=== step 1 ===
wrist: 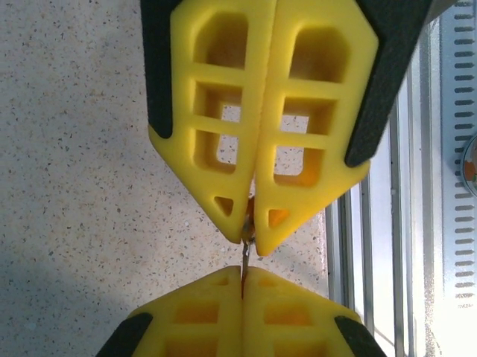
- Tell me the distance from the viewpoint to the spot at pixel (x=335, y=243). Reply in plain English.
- 27.4 cm, roughly.
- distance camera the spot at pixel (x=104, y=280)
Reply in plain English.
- 26.8 cm or so.
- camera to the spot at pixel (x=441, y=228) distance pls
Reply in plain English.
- Somewhere near 27.6 cm.
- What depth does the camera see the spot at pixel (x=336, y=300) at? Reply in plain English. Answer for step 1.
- Roughly 27.9 cm.
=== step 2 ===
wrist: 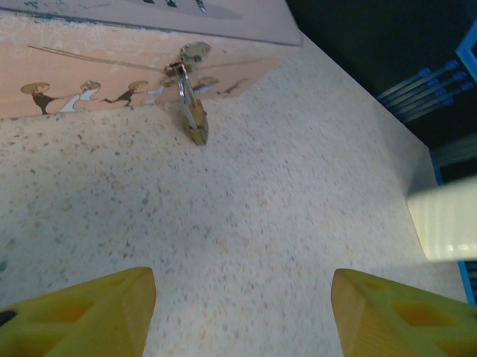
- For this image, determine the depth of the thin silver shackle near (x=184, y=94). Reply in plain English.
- It's 20.2 cm away.
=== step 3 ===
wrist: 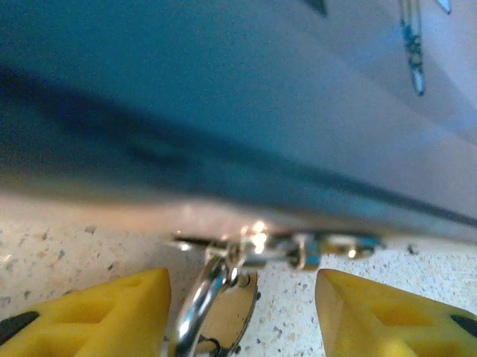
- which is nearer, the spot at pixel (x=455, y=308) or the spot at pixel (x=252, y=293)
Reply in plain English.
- The spot at pixel (x=455, y=308) is closer to the camera.
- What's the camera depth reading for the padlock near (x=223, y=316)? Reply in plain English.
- Somewhere near 10.8 cm.
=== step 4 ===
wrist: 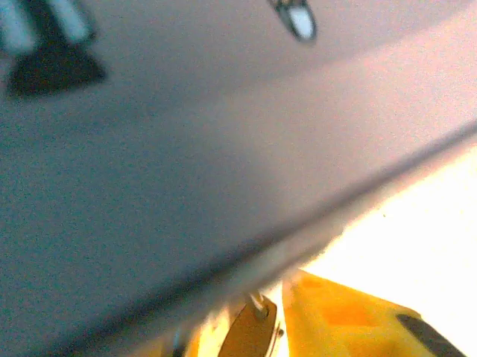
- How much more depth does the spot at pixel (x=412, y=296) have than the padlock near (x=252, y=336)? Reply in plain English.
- Just about 4.6 cm.
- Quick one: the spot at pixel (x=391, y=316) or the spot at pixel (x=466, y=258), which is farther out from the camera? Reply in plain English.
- The spot at pixel (x=466, y=258) is more distant.
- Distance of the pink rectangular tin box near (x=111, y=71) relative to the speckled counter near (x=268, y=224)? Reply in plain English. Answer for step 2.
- Just about 18.5 cm.
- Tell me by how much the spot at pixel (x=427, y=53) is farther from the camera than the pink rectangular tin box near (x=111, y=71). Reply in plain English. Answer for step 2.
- The spot at pixel (x=427, y=53) sits 33.8 cm further back.
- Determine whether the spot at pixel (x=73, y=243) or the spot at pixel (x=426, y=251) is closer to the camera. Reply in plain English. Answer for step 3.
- The spot at pixel (x=73, y=243).
